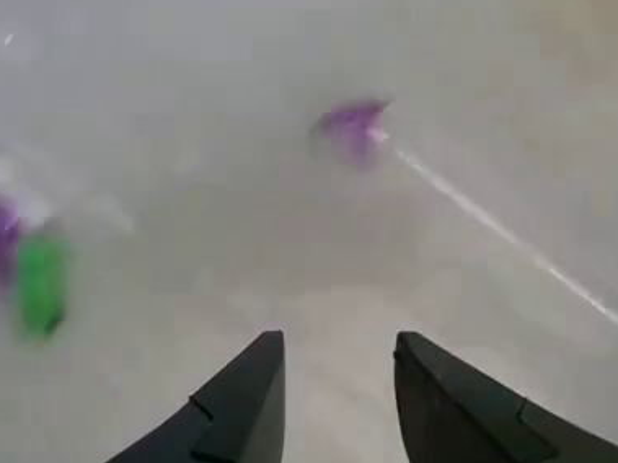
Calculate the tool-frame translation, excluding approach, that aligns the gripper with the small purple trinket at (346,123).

Right 0.004 meters, then up 0.039 meters.

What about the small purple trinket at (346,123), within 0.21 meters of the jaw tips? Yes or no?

Yes.

